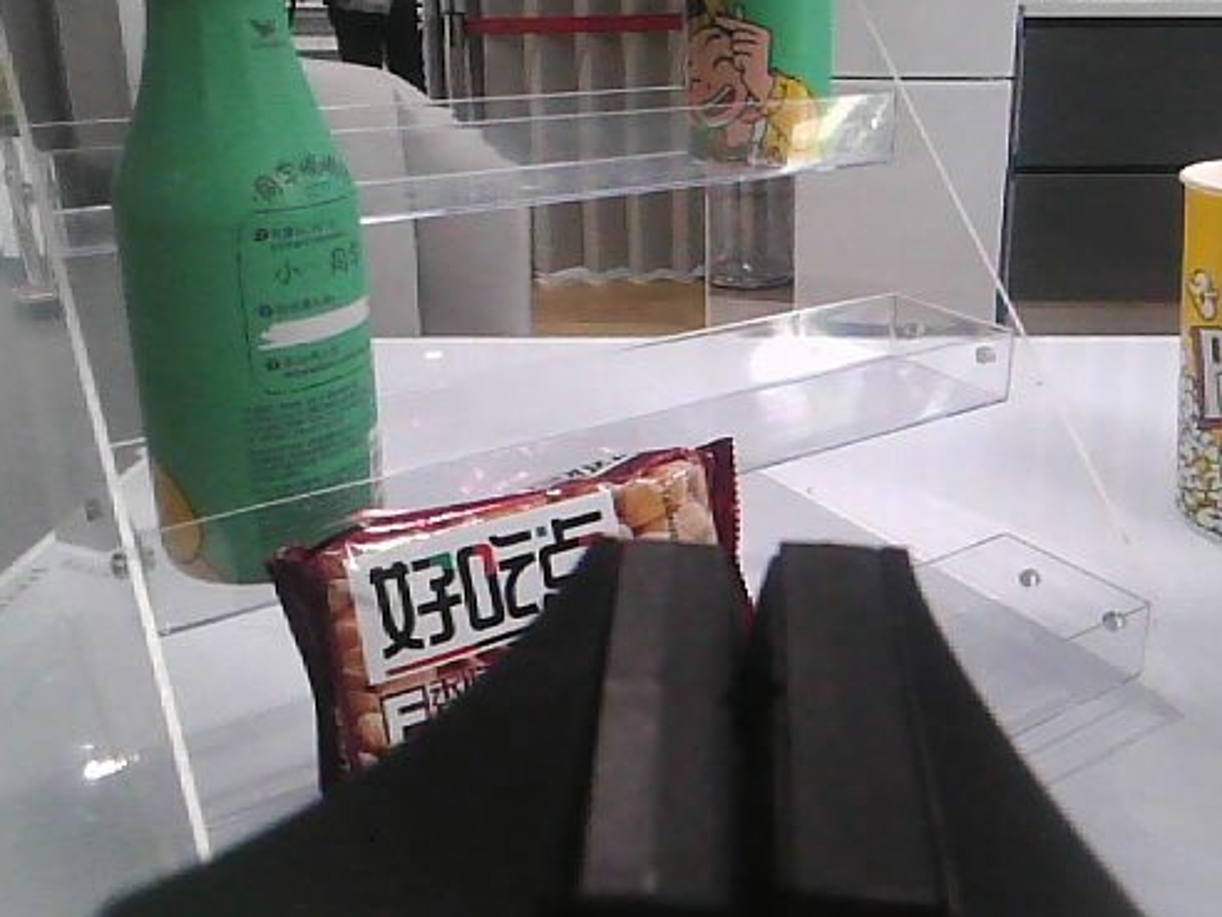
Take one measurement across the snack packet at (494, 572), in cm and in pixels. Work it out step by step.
Real span ≈ 14.1 cm
Endpoints: (306, 667), (730, 455)
Span in pixels = √((730 - 306)² + (667 - 455)²) = 474 px
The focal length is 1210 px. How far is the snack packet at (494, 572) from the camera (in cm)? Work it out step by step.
Depth = focal length · real span / span in pixels = 1210 · 14.1 / 474 = 36.0 cm
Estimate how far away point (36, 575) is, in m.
0.572
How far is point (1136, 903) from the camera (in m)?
0.380
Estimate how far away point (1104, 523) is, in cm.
63.7
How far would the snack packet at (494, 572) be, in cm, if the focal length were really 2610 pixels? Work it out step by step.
Depth = focal length · real span / span in pixels = 2610 · 14.1 / 474 = 77.6 cm
